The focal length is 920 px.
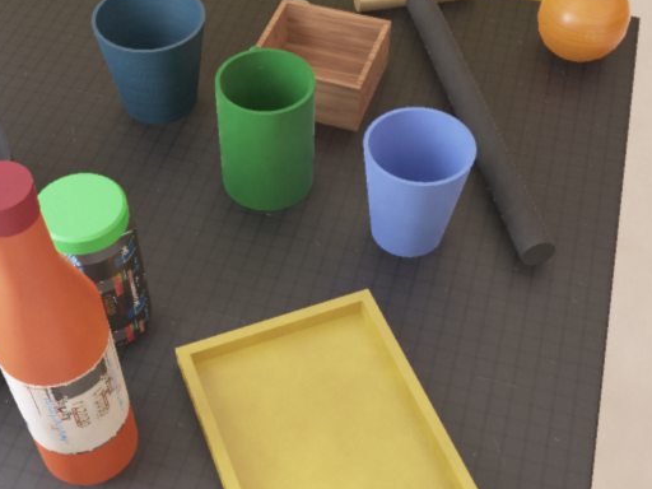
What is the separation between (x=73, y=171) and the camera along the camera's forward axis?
0.721 meters

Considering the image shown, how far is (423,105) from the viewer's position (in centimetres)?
78.2

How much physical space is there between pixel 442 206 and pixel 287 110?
0.407ft

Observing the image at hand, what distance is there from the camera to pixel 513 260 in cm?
67.6

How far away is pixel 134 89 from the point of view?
2.380 ft

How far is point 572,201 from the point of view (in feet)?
2.346

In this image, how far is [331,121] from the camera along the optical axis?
76.0 cm

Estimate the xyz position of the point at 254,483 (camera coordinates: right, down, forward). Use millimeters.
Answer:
(-44, 145, 552)

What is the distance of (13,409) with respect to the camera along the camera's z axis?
0.583 m

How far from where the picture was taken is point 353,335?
0.625m

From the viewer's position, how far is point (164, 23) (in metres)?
0.762

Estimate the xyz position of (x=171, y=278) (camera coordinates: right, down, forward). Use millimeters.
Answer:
(-111, 24, 656)

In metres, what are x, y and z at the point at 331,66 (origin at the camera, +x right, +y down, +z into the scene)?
(0.005, -0.153, 0.806)
